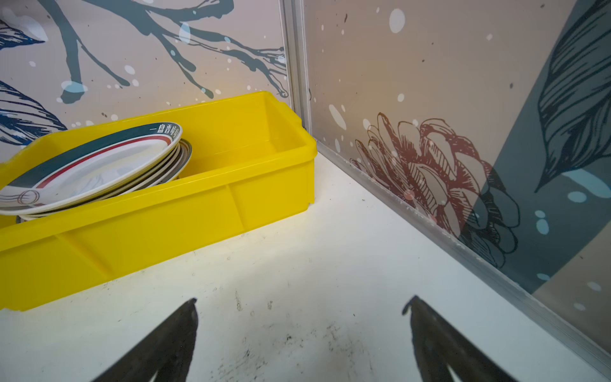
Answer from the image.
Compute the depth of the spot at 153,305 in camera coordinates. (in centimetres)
22.1 cm
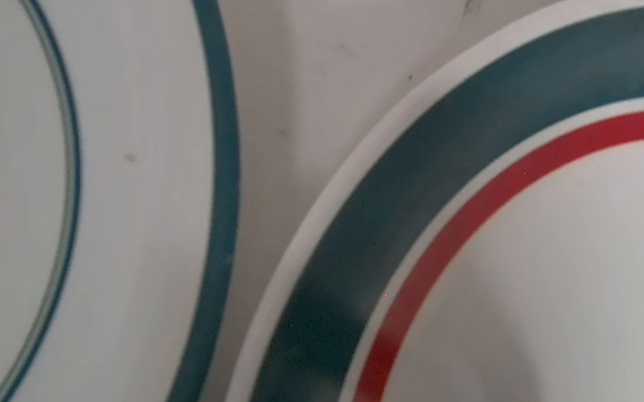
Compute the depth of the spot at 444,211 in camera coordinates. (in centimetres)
9.5 cm
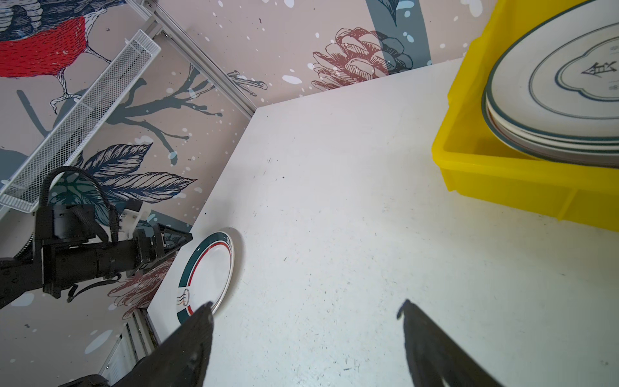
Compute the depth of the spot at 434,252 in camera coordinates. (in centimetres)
27.5 cm
